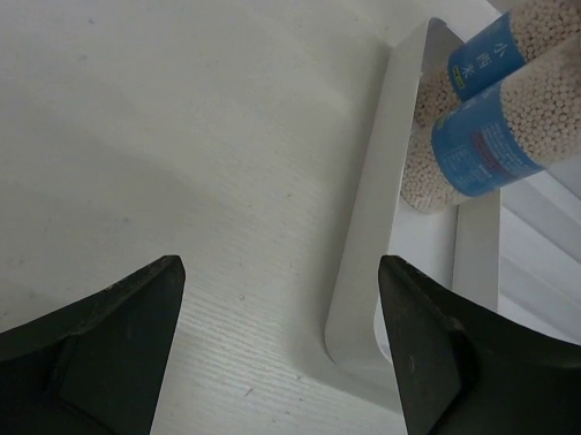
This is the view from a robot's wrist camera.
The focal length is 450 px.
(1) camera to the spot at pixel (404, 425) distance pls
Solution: 10.1 inches
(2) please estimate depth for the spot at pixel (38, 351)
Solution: 2.8 inches
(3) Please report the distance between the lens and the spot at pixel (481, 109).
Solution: 10.1 inches
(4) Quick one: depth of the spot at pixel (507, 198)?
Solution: 14.5 inches
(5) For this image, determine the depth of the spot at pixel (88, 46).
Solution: 9.0 inches
